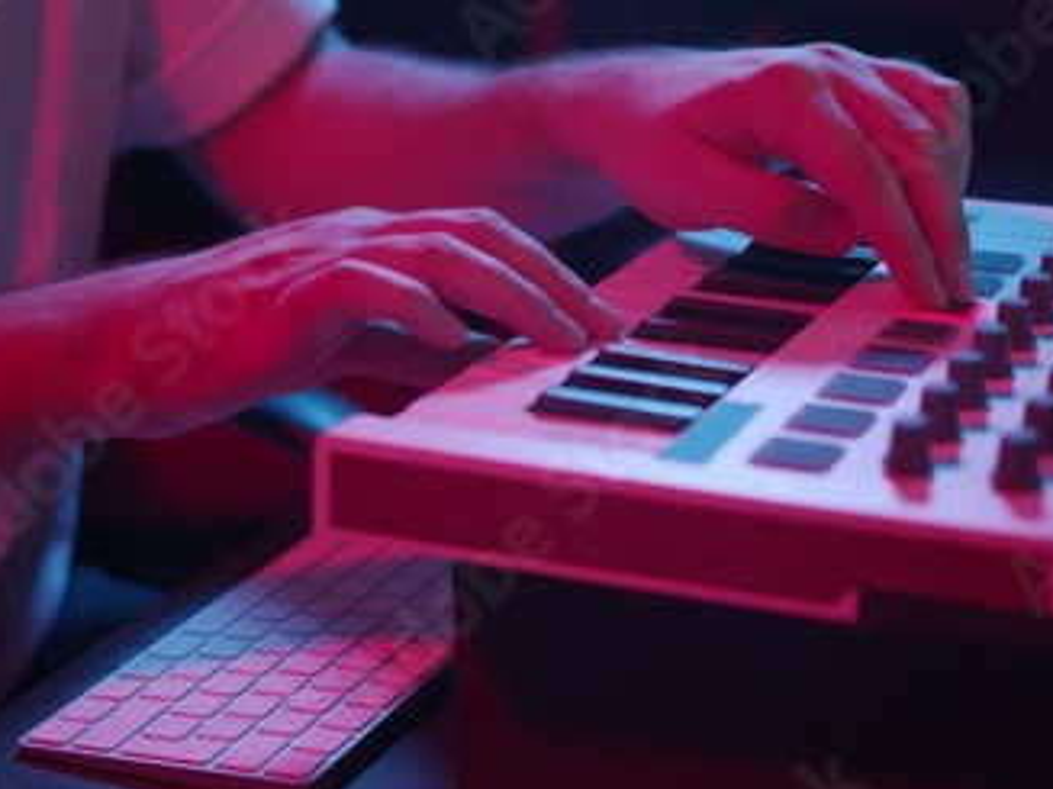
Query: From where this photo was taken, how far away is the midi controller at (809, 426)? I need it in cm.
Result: 94.0 cm or so.
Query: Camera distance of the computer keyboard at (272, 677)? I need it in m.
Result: 1.080 m, roughly.
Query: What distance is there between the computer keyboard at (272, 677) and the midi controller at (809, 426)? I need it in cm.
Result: approx 24.0 cm
